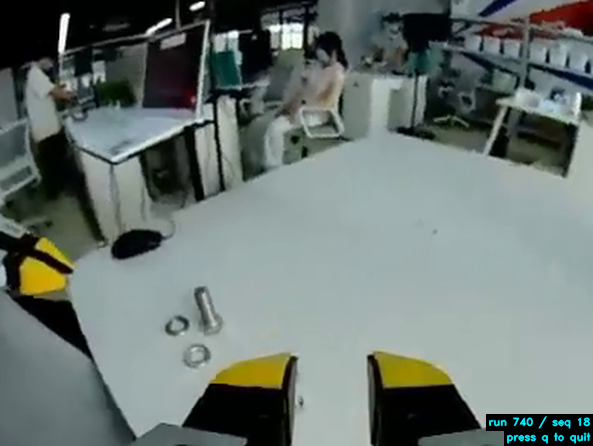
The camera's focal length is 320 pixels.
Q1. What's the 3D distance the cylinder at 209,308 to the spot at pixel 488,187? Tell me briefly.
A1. Somewhere around 29.4 inches.

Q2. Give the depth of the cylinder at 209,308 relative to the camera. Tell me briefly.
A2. Roughly 15.4 inches from the viewpoint.

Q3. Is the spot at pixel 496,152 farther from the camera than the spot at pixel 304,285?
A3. Yes.

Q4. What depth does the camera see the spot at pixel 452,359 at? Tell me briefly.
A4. Roughly 13.1 inches from the viewpoint.

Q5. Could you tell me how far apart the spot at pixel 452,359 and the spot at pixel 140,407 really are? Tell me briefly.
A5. About 14.8 inches apart.

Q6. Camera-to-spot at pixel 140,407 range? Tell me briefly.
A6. The spot at pixel 140,407 sits about 11.8 inches away.

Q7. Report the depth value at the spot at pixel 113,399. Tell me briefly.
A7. Approximately 12.2 inches.

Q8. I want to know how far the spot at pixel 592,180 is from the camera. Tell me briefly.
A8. The spot at pixel 592,180 sits about 70.7 inches away.

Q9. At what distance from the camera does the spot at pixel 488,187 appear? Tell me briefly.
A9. Depth: 29.4 inches.

